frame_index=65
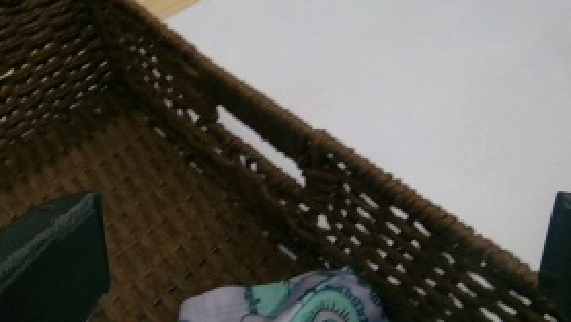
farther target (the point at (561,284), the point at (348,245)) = point at (348,245)
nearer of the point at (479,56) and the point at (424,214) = point at (424,214)
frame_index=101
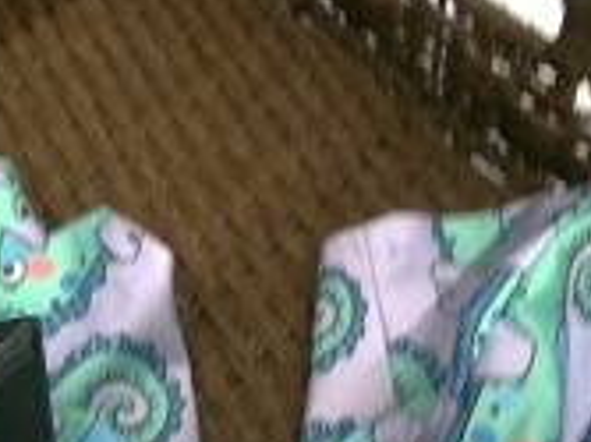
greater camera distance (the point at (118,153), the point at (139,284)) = point at (118,153)
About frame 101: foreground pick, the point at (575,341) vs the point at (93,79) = point at (575,341)
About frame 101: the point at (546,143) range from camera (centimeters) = 26
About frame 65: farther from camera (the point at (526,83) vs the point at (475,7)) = point at (475,7)
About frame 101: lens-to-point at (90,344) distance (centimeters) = 24
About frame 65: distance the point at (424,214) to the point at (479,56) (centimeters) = 30
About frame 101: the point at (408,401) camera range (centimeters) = 23
